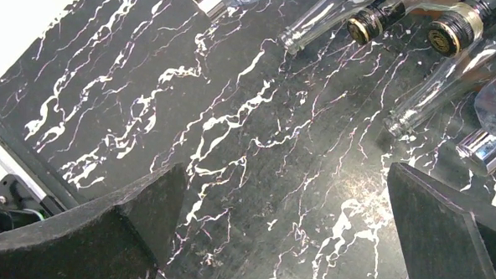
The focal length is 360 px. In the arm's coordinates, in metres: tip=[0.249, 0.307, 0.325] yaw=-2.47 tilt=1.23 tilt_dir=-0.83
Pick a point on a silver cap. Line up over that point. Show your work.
Silver cap: at (481, 149)
Spot straight below the gripper: (332, 225)
Gap right in the picture ≈ 0.128 m
Gap up in the picture ≈ 0.042 m
Picture right, in the arm's axes = (cos(yaw), sin(yaw)) = (cos(-2.47), sin(-2.47)) = (-0.783, -0.622)
Picture up, in the arm's axes = (-sin(yaw), cos(yaw)) = (0.622, -0.783)
Move = gap right * picture right + gap up * picture up = 0.128 * (-0.783, -0.622) + 0.042 * (0.622, -0.783) = (-0.074, -0.113) m
New position = tip + move = (0.249, 0.307) + (-0.074, -0.113) = (0.175, 0.194) m
Length of the move = sqrt((-0.074)^2 + (-0.113)^2) = 0.135 m
Lined up to begin with (within 0.02 m)? 0.135 >= 0.02, so no
